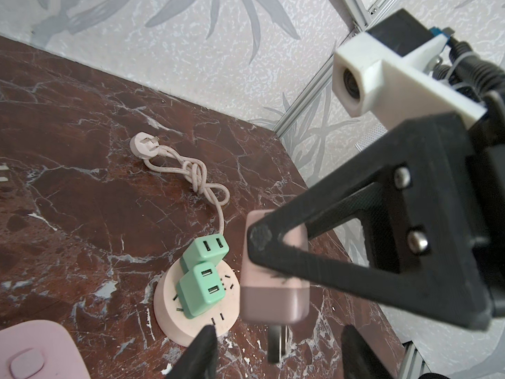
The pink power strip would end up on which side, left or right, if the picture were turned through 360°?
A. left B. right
A
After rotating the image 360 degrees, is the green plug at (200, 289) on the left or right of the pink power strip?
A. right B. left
A
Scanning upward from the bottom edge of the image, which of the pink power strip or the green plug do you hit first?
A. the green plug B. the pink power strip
B
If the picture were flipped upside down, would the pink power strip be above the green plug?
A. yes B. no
A
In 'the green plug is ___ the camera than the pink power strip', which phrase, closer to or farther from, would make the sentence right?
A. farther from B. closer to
A
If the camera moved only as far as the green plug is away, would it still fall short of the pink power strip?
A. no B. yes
A
